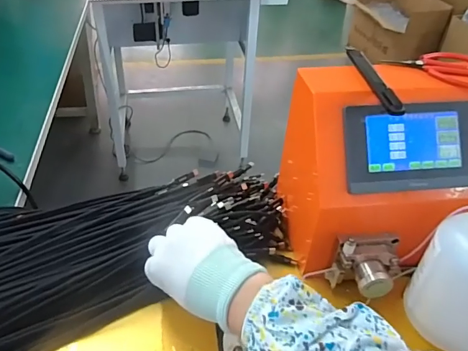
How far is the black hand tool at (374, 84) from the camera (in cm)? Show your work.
Edge pixels: (351, 47), (400, 115)
Real size parallel to the image plane ~ 8.5 cm
Apparent size = sqrt((400 - 351)**2 + (115 - 47)**2) = 84 px
Focal length ~ 410 px
Distance = focal length * real size / apparent size = 410 * 8.5 / 84 = 41.5 cm
